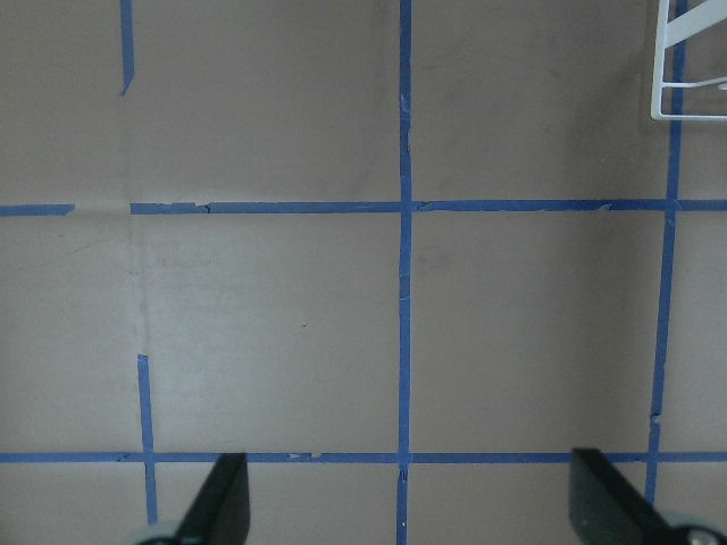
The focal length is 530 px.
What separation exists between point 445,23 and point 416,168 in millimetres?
125

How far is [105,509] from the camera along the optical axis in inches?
20.39

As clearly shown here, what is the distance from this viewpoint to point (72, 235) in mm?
483

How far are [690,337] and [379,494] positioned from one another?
326 mm

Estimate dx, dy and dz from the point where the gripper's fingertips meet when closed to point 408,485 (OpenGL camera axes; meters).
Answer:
(0.029, -0.148, -0.350)

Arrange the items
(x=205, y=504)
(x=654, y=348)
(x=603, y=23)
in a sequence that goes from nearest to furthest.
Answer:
(x=205, y=504) < (x=603, y=23) < (x=654, y=348)

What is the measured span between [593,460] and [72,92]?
0.504 metres

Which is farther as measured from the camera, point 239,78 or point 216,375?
point 216,375

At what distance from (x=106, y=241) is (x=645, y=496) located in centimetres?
56.5

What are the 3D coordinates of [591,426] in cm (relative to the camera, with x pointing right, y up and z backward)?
(21.3, -14.6, -49.9)

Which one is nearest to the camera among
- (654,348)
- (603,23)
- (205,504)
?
(205,504)

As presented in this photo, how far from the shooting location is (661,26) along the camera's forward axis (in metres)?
0.443

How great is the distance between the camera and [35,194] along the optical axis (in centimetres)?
47.9

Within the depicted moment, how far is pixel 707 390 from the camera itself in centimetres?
49.3

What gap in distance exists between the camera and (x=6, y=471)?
1.688ft

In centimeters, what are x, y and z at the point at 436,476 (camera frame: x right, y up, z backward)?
(6.8, -19.6, -50.8)

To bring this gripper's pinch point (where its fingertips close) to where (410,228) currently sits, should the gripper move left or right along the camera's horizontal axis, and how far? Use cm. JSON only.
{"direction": "right", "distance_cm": 2.9}

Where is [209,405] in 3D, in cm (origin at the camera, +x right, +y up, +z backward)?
(-14.9, -12.7, -50.3)

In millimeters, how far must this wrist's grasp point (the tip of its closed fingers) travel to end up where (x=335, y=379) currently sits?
342

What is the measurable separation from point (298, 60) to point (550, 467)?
44.2cm

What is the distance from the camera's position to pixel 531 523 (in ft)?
1.684

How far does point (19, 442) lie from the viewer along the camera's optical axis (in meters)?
0.510

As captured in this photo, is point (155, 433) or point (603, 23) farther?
point (155, 433)

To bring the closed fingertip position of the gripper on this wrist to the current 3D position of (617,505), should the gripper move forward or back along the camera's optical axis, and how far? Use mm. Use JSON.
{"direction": "back", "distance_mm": 44}

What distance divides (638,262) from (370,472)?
0.317 metres

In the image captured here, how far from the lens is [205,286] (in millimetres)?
488
